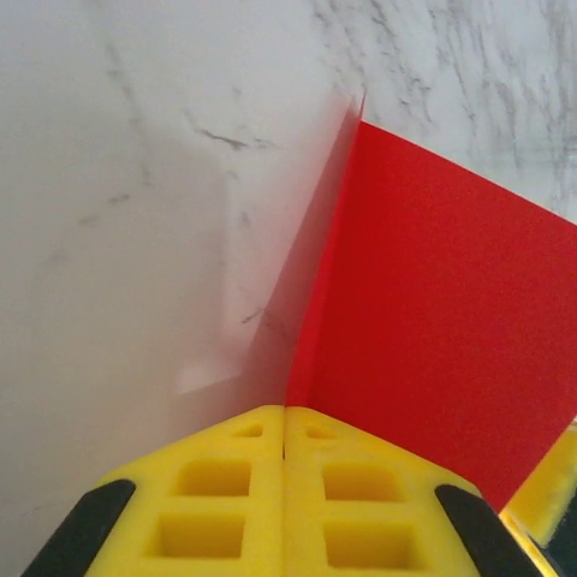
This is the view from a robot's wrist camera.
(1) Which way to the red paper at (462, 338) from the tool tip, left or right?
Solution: right
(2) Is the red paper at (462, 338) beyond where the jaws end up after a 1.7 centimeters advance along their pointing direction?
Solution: Yes
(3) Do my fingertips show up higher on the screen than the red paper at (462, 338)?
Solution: No
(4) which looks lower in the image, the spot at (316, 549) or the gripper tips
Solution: The spot at (316, 549)
